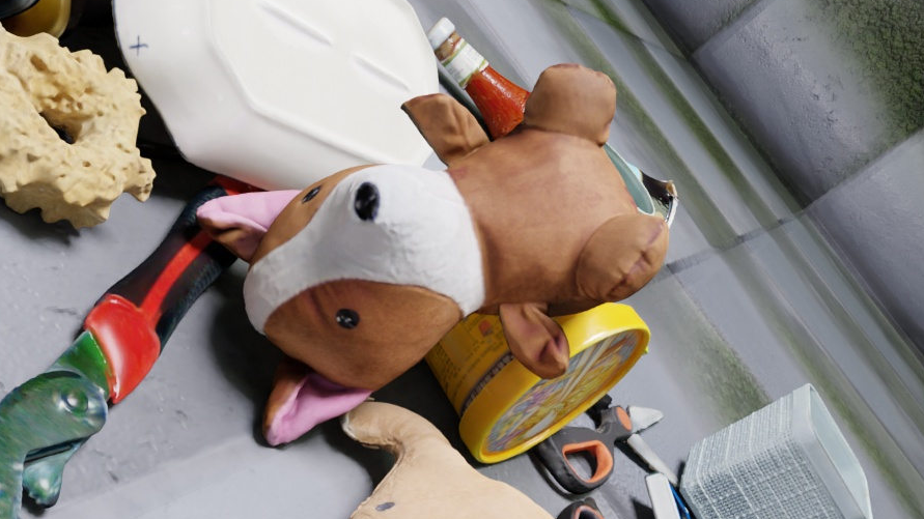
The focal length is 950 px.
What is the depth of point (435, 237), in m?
0.364
